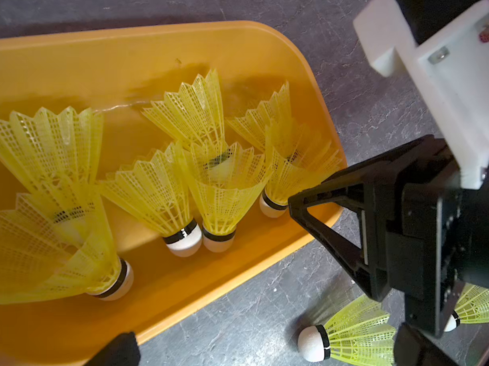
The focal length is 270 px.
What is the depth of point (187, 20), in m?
0.259
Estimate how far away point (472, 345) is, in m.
0.361
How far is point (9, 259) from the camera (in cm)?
14.1
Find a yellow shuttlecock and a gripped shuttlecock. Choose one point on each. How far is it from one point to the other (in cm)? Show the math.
Yellow shuttlecock: at (227, 176), depth ≈ 21.9 cm
Gripped shuttlecock: at (354, 339), depth ≈ 23.5 cm
Offset across the image ≈ 17.1 cm
Depth offset = 23.5 - 21.9 = 1.6 cm
Distance = sqrt(offset across the image^2 + depth offset^2) = sqrt(17.1^2 + 1.6^2) = 17.2 cm
